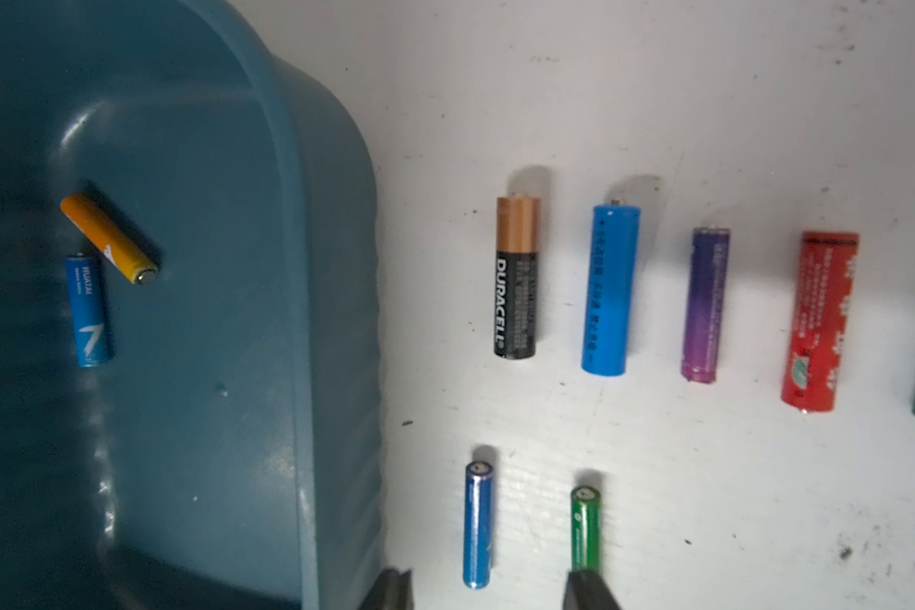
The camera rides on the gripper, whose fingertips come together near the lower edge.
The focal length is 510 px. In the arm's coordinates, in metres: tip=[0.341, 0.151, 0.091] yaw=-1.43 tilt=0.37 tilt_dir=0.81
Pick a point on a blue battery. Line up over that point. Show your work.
Blue battery: at (617, 221)
Going straight down, the gripper lands at: (534, 424)
Error right in the image ≈ 0.023 m
Error up in the image ≈ 0.065 m
Image right, in the arm's axes = (cos(yaw), sin(yaw)) = (cos(-1.43), sin(-1.43)) = (0.140, -0.990)
Image up, in the arm's axes = (-sin(yaw), cos(yaw)) = (0.990, 0.140)
Move = error right * image right + error up * image up = 0.023 * (0.140, -0.990) + 0.065 * (0.990, 0.140) = (0.068, -0.014) m
New position = tip + move = (0.341, 0.151) + (0.068, -0.014) = (0.409, 0.137) m
Distance to move = sqrt(0.068^2 + (-0.014)^2) = 0.069 m
Lined up before the move (within 0.02 m)? 0.069 >= 0.02, so no
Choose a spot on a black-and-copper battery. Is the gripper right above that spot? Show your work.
Black-and-copper battery: at (516, 233)
Going straight down, the gripper lands at: (534, 424)
Error right in the image ≈ -0.005 m
Error up in the image ≈ 0.062 m
Image right, in the arm's axes = (cos(yaw), sin(yaw)) = (cos(-1.43), sin(-1.43)) = (0.140, -0.990)
Image up, in the arm's axes = (-sin(yaw), cos(yaw)) = (0.990, 0.140)
Move = error right * image right + error up * image up = -0.005 * (0.140, -0.990) + 0.062 * (0.990, 0.140) = (0.061, 0.014) m
New position = tip + move = (0.341, 0.151) + (0.061, 0.014) = (0.402, 0.165) m
Distance to move = sqrt(0.061^2 + 0.014^2) = 0.063 m
Lined up (within 0.02 m)? 0.063 >= 0.02, so no
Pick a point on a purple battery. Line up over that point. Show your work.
Purple battery: at (711, 240)
Going straight down, the gripper lands at: (534, 424)
Error right in the image ≈ 0.050 m
Error up in the image ≈ 0.061 m
Image right, in the arm's axes = (cos(yaw), sin(yaw)) = (cos(-1.43), sin(-1.43)) = (0.140, -0.990)
Image up, in the arm's axes = (-sin(yaw), cos(yaw)) = (0.990, 0.140)
Move = error right * image right + error up * image up = 0.050 * (0.140, -0.990) + 0.061 * (0.990, 0.140) = (0.067, -0.041) m
New position = tip + move = (0.341, 0.151) + (0.067, -0.041) = (0.408, 0.110) m
Distance to move = sqrt(0.067^2 + (-0.041)^2) = 0.079 m
Lined up before the move (within 0.02 m)? 0.079 >= 0.02, so no
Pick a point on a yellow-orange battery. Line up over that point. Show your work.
Yellow-orange battery: at (92, 221)
Going straight down, the gripper lands at: (534, 424)
Error right in the image ≈ -0.171 m
Error up in the image ≈ 0.065 m
Image right, in the arm's axes = (cos(yaw), sin(yaw)) = (cos(-1.43), sin(-1.43)) = (0.140, -0.990)
Image up, in the arm's axes = (-sin(yaw), cos(yaw)) = (0.990, 0.140)
Move = error right * image right + error up * image up = -0.171 * (0.140, -0.990) + 0.065 * (0.990, 0.140) = (0.040, 0.178) m
New position = tip + move = (0.341, 0.151) + (0.040, 0.178) = (0.381, 0.329) m
Distance to move = sqrt(0.040^2 + 0.178^2) = 0.182 m
Lined up before the move (within 0.02 m)? 0.182 >= 0.02, so no
